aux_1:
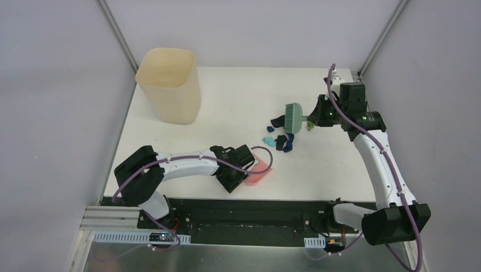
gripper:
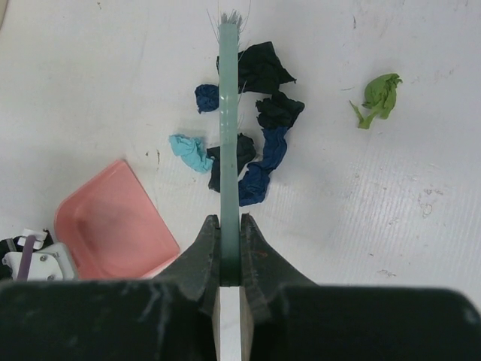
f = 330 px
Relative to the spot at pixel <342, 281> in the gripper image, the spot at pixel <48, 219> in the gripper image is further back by 103 millimeters.
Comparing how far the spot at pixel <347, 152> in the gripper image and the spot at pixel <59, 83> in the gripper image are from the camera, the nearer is the spot at pixel <347, 152> in the gripper image.
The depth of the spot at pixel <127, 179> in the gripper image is 417 millimeters.
